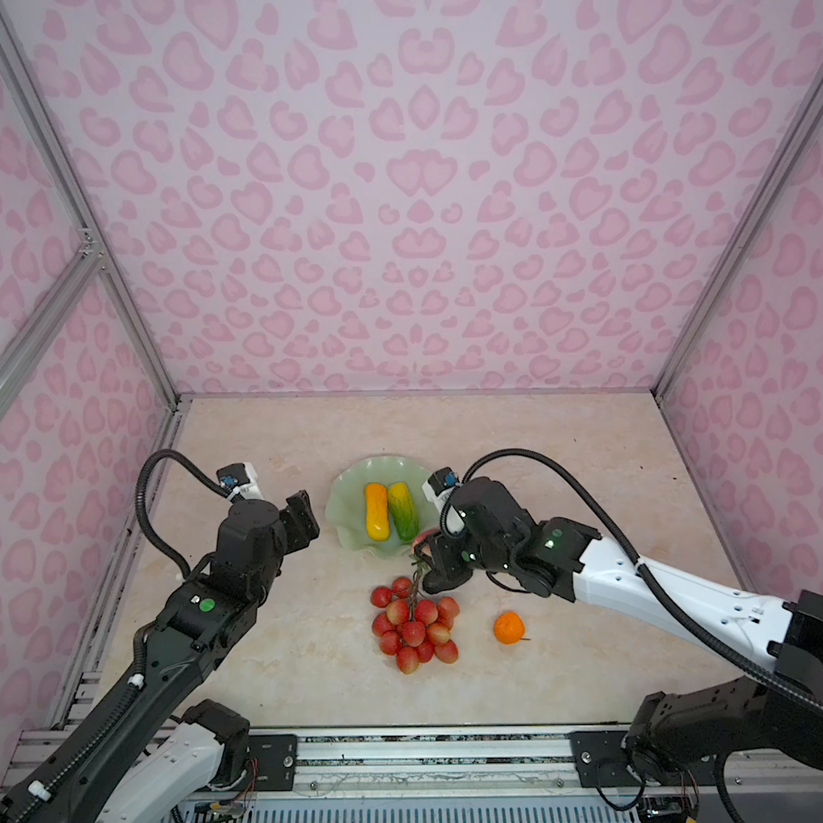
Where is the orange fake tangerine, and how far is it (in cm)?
(509, 628), 83.8 cm
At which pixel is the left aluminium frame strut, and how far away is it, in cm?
(86, 258), 90.9 cm
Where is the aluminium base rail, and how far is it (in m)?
(398, 774), 0.739 m
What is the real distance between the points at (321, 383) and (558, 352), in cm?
56.4
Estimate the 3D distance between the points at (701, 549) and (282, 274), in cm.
97.8
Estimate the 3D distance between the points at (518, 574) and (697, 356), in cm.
84.8
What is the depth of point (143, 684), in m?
0.48
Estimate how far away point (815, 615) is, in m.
0.43
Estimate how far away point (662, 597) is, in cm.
47.2
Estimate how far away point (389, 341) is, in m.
1.16
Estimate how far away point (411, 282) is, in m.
1.05
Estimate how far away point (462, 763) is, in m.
0.76
